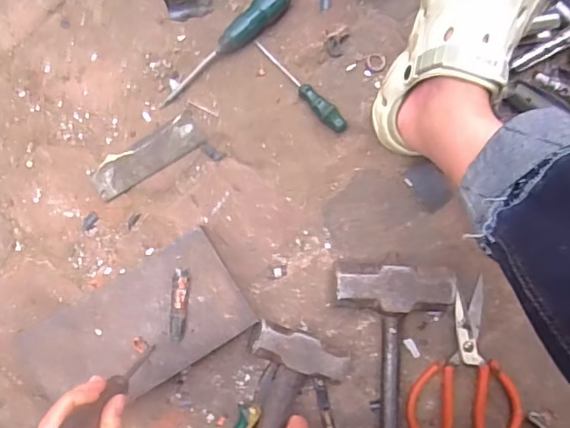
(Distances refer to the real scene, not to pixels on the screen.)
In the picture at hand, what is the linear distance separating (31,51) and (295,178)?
327 mm

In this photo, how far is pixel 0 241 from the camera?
597 millimetres

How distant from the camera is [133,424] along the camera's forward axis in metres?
0.603

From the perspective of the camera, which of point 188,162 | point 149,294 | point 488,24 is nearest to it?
point 488,24

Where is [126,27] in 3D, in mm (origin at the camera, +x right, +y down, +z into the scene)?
(-178, -209, 600)

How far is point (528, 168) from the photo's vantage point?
1.244 feet

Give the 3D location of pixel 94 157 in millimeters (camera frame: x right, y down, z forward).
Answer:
(-213, -63, 598)

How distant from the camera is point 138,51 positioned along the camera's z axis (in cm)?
60.2

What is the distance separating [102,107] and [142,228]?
0.142 metres

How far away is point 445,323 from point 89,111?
46.5 centimetres

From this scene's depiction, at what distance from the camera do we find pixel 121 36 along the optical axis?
60.0cm

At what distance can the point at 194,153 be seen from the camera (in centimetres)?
60.5

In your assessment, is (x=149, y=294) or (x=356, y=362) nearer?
(x=149, y=294)

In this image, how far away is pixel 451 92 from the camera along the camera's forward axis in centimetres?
48.6

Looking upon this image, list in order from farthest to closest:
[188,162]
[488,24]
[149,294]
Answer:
[188,162]
[149,294]
[488,24]

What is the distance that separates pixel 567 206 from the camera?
34.5 centimetres

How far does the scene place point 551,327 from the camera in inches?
12.63

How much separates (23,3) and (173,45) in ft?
0.569

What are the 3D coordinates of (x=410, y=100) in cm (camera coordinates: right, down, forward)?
(12.6, -11.5, 54.7)

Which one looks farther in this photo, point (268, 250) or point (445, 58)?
point (268, 250)

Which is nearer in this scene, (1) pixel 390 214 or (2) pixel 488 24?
(2) pixel 488 24

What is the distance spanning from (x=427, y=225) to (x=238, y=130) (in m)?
0.239

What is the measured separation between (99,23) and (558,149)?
1.593 ft
